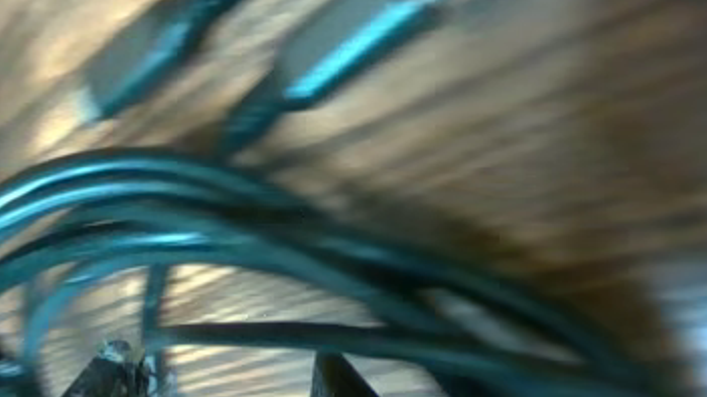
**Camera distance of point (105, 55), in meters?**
Estimated at 0.11 m.

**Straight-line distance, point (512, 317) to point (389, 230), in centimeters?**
It's about 2 cm.

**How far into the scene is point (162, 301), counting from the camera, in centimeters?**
It's 13 cm away.

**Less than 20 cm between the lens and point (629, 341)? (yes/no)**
yes

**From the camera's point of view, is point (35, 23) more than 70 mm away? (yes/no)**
yes

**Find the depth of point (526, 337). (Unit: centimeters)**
About 10 cm.

